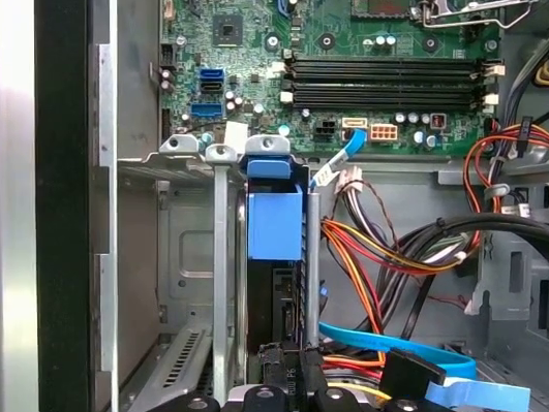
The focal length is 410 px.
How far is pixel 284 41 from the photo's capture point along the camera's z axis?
30.2 cm

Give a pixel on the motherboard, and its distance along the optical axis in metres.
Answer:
(343, 37), 0.303 metres

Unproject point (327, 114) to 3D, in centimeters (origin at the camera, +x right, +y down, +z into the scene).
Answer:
(3.8, -6.7, 30.2)

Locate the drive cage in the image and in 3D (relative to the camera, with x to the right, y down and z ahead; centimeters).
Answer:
(224, 224), at (-2.0, 0.8, 16.4)

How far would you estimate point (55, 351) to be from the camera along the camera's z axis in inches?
5.62

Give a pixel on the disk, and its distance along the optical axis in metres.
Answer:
[273, 276], 0.165 metres

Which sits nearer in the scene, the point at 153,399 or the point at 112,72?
the point at 112,72

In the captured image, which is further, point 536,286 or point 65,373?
point 536,286

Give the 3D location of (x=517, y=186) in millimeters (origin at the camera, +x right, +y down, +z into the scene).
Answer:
(165, -13, 281)

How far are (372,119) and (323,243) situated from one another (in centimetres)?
9.9

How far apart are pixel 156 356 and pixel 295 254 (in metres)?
0.153

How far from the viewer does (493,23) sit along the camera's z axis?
0.303 meters

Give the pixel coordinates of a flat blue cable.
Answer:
[425, 351]

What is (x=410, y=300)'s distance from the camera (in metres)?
0.319

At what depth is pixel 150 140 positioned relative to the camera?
279mm

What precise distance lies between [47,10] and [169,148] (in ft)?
0.205

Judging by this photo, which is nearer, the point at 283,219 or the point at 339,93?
the point at 283,219

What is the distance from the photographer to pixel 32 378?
1.042ft

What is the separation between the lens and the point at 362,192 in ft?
1.028

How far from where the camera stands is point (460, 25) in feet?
0.977

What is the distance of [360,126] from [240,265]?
0.562ft
